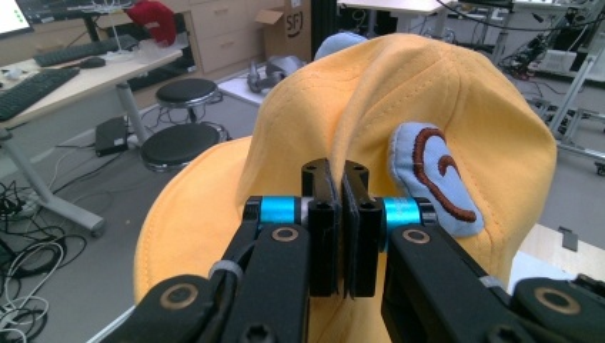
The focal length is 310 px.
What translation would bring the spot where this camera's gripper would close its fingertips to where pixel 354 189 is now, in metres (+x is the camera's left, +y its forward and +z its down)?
(-0.006, -0.023, -0.002)

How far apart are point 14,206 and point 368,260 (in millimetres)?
2011

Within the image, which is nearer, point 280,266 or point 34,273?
point 280,266

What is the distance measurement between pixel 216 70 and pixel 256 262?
295.0cm

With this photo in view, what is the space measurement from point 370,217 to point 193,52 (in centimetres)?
279.8

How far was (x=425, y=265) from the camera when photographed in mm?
62

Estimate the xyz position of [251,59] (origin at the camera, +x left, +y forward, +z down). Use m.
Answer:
(0.498, 3.032, -1.100)

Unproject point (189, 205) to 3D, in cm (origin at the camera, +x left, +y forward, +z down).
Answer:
(6.0, 16.4, 1.8)

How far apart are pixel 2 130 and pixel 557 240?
182.7cm

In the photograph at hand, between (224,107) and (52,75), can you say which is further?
(224,107)

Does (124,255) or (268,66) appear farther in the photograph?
(268,66)

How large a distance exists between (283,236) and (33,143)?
1.788 meters

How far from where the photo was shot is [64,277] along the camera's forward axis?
1229mm

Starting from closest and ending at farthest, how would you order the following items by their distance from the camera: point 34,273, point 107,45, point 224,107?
1. point 34,273
2. point 107,45
3. point 224,107

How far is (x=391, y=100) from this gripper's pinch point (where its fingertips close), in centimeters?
5.6

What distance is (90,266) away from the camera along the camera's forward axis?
1268 millimetres

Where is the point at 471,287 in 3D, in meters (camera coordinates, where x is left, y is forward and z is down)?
(-0.031, 0.056, 0.021)

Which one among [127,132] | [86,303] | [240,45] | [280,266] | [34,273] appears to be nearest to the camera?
[280,266]

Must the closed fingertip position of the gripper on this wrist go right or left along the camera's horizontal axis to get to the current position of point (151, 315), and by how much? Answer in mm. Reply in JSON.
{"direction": "left", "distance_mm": 35}

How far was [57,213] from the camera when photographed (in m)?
1.495

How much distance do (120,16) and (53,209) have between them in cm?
97.5

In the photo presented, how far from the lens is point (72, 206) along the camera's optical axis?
144.6cm

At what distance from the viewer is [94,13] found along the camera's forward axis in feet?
4.621

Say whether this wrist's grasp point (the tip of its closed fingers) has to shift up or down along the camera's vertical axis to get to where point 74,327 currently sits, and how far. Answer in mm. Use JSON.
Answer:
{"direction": "down", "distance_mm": 538}

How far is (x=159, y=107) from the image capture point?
241.8 centimetres

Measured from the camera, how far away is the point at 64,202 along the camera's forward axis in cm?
146.7

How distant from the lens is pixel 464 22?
12.365 ft
